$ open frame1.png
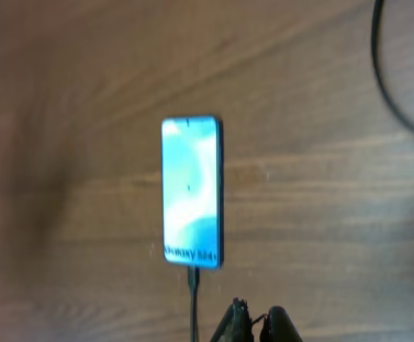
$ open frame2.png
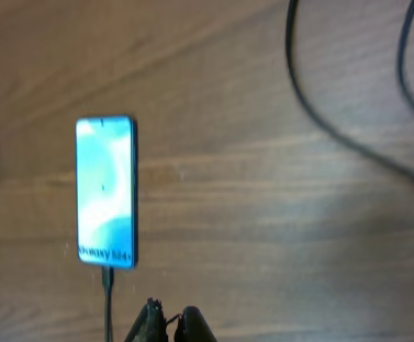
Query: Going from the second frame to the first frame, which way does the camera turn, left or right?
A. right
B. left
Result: B
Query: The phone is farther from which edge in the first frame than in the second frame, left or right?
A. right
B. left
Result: B
